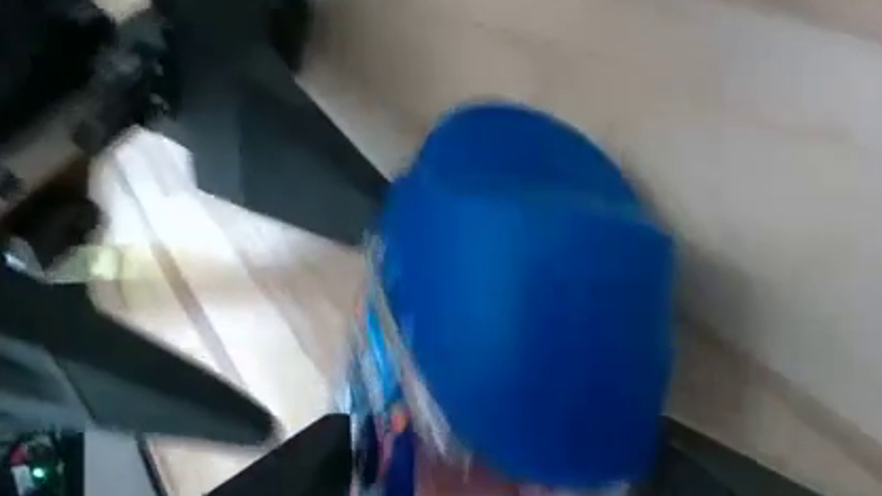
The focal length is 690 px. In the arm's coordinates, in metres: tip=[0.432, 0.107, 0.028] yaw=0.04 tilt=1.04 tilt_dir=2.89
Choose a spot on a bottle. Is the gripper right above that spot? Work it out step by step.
Bottle: at (505, 429)
Going straight down, the gripper lands at: (494, 445)
Error right in the picture ~ 0.018 m
Error up in the picture ~ 0.008 m
Picture right, in the arm's axes = (cos(yaw), sin(yaw)) = (cos(0.04), sin(0.04)) = (0.999, 0.040)
Picture up, in the arm's axes = (-sin(yaw), cos(yaw)) = (-0.040, 0.999)
Move = error right * picture right + error up * picture up = 0.018 * (0.999, 0.040) + 0.008 * (-0.040, 0.999) = (0.018, 0.009) m
New position = tip + move = (0.432, 0.107) + (0.018, 0.009) = (0.450, 0.116) m
Distance to move = sqrt(0.018**2 + 0.009**2) = 0.02012 m
Lined up (within 0.02 m)? 0.02012 >= 0.02, so no
